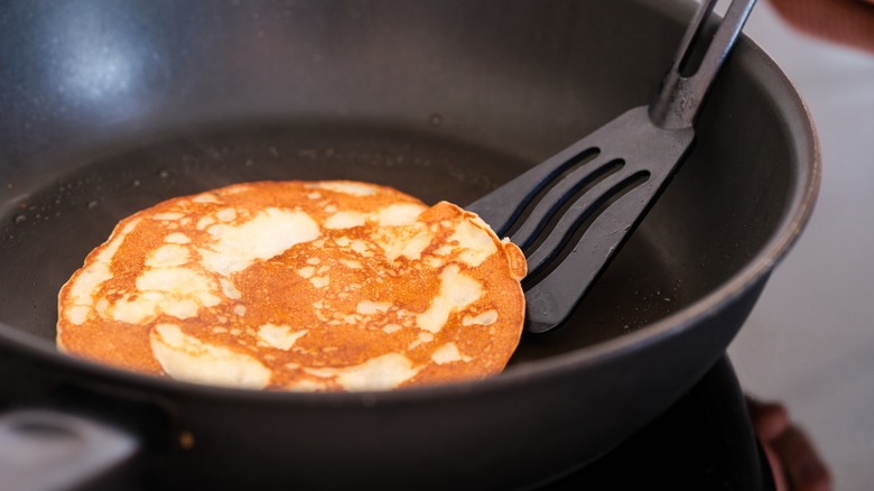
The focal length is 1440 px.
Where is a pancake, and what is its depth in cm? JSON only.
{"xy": [299, 292], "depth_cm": 45.1}
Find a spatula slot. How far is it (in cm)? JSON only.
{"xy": [580, 224], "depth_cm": 47.4}
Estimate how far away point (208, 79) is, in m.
0.558
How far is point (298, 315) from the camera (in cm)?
44.1
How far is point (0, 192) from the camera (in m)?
0.509
